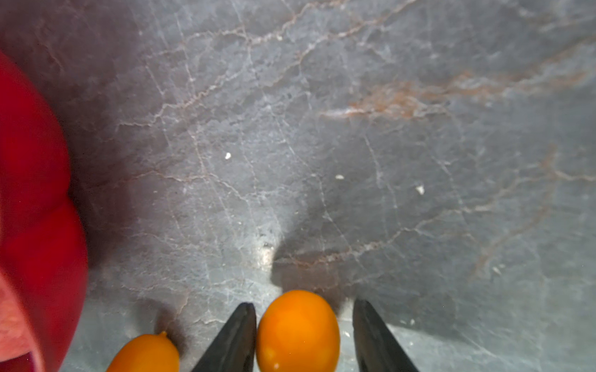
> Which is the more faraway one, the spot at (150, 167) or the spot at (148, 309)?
spot at (148, 309)
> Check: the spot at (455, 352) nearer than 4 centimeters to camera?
no
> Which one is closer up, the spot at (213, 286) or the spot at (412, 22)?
spot at (412, 22)
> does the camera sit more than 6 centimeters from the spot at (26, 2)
yes
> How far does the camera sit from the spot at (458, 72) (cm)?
7.0
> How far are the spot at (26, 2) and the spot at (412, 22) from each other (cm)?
16.3
